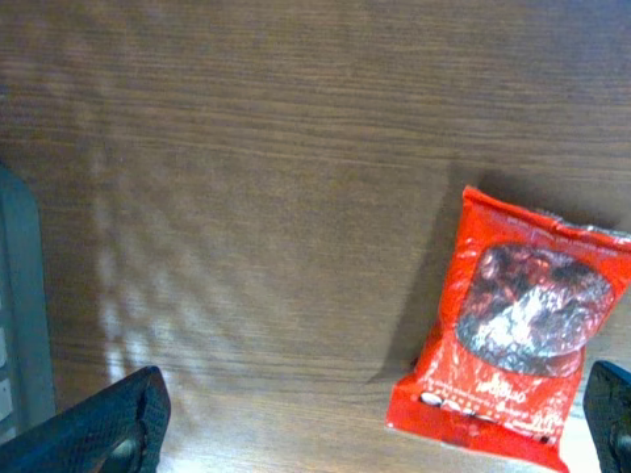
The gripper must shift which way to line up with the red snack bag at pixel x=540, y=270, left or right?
For alignment with the red snack bag at pixel x=540, y=270, the direction of travel is right.

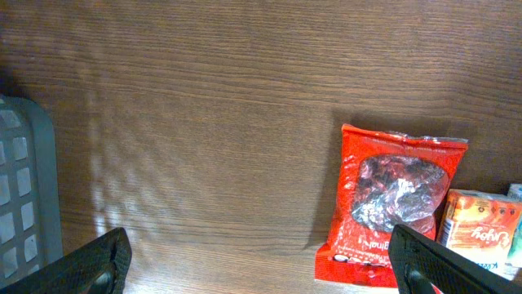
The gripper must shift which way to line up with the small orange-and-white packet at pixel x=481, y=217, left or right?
For alignment with the small orange-and-white packet at pixel x=481, y=217, the direction of travel is right.

